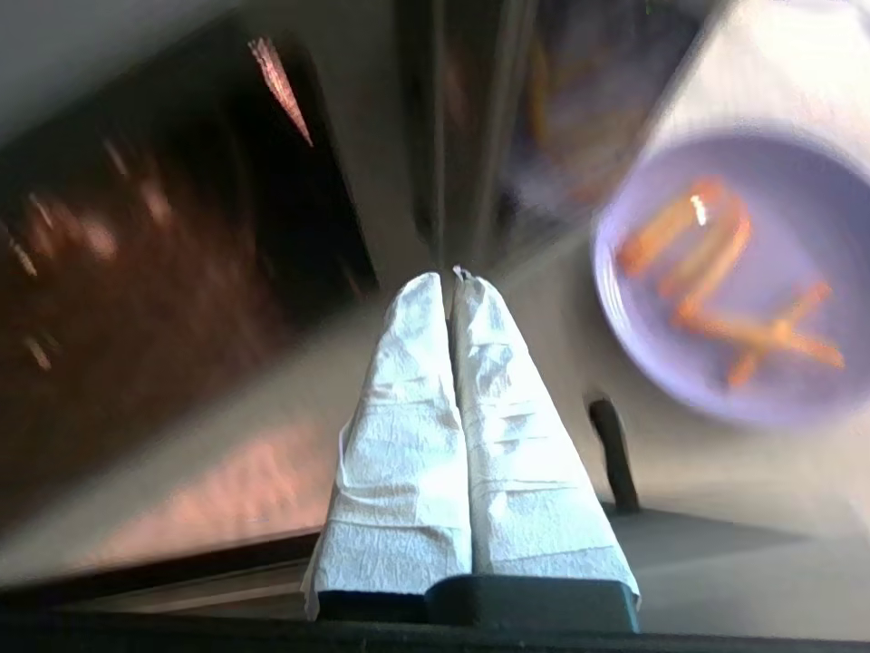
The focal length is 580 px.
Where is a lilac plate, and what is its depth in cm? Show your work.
Pixel: (830, 229)
Opposite edges: (748, 132), (770, 424)
Size in pixels = √((770 − 748)² + (424 − 132)²) = 293 px
Actual size ≈ 19.5 cm
Depth = focal length × actual size / size in pixels = 580 × 19.5 / 293 = 38.6 cm
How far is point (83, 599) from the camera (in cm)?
34.7
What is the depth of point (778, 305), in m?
0.379
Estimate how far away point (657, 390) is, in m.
0.373
